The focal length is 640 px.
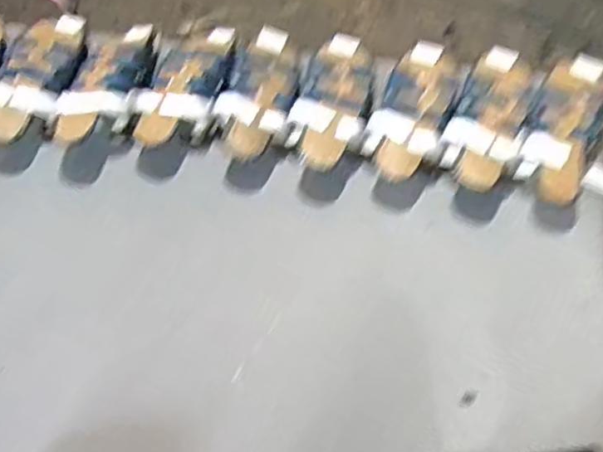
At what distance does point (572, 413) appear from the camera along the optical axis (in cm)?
70.8

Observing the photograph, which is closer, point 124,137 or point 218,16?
point 124,137

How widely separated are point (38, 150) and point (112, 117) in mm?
110

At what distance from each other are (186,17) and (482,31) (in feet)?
1.519

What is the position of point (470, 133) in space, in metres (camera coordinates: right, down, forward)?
(0.216, -0.118, 0.832)

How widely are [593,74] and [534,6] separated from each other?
0.764 ft

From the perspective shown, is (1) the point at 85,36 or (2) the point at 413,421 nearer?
(2) the point at 413,421

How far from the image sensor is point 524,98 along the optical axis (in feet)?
2.804

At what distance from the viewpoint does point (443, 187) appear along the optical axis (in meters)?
0.856

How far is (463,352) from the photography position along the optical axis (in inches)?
29.72

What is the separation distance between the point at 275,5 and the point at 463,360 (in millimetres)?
626

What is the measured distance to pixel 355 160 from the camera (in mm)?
866

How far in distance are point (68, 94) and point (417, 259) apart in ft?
1.653

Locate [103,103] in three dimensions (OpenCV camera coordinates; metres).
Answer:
(-0.258, -0.160, 0.830)

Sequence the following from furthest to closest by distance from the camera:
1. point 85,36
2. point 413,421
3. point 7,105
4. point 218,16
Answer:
1. point 218,16
2. point 85,36
3. point 7,105
4. point 413,421

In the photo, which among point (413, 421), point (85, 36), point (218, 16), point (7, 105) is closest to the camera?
point (413, 421)

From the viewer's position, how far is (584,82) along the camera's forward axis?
858mm

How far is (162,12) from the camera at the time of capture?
1.005 m

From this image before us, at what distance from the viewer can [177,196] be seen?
85.9 centimetres

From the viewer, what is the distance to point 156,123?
84.5 cm

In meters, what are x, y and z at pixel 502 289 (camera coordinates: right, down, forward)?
(0.248, 0.078, 0.801)

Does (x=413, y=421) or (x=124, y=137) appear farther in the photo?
(x=124, y=137)

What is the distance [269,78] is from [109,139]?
0.230 meters
